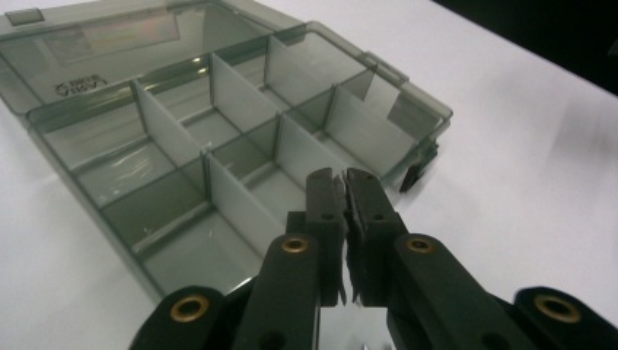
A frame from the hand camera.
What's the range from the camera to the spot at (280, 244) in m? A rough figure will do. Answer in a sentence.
Along the camera's viewing axis, the spot at (280, 244) is 0.07m out.
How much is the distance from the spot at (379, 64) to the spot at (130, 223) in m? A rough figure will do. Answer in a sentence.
The actual distance between the spot at (379, 64) and the spot at (130, 223) is close to 0.20m.
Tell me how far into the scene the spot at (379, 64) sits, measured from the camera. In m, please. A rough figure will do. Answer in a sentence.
Looking through the camera, the spot at (379, 64) is about 0.24m away.
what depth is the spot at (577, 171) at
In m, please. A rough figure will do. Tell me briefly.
From the lens, the spot at (577, 171) is about 0.27m away.
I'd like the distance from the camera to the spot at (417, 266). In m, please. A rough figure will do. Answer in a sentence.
The distance between the camera and the spot at (417, 266) comes out to 0.06m.
